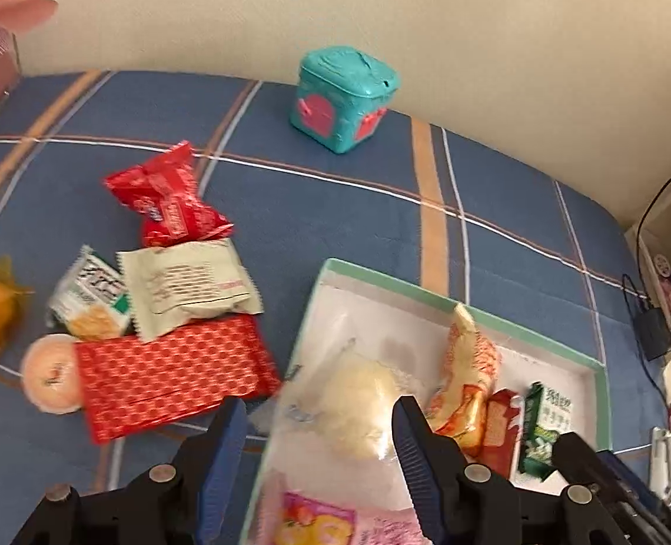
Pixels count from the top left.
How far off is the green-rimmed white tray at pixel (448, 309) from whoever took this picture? 260 mm or so.
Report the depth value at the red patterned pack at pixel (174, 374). I'd say 187 mm.
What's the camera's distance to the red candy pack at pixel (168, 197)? It's roughly 218 mm from the lens.
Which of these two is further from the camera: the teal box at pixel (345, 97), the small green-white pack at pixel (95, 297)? The teal box is more distant.
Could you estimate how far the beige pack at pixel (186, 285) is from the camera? 208 mm.
